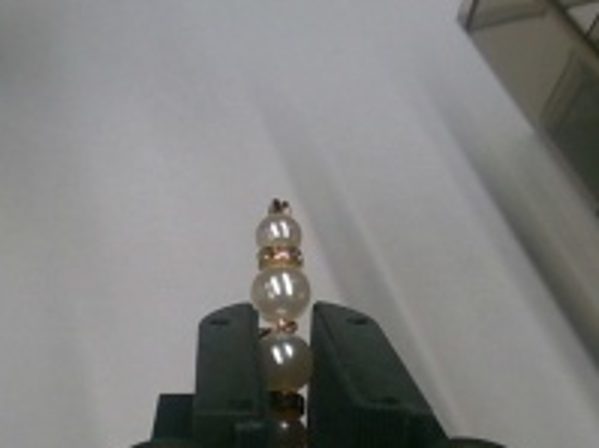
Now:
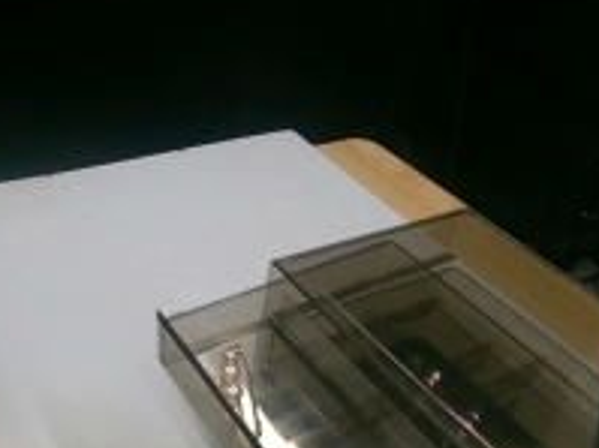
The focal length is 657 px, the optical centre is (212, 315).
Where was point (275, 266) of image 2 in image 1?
out of view
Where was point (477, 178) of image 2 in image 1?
out of view
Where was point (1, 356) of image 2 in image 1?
[208, 31]
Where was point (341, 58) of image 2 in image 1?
out of view
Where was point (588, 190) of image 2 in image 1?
out of view
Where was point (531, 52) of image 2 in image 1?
out of view
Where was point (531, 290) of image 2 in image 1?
out of view
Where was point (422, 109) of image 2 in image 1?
out of view
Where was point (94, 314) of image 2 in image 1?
out of view
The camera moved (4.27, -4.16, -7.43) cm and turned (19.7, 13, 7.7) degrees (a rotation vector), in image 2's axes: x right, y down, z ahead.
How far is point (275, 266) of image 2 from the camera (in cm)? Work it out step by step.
Match in image 1: out of view, so can't triangulate
Depth by eye: about 30.6 cm
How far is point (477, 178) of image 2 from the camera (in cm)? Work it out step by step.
Match in image 1: out of view, so can't triangulate
Depth by eye: about 162.6 cm
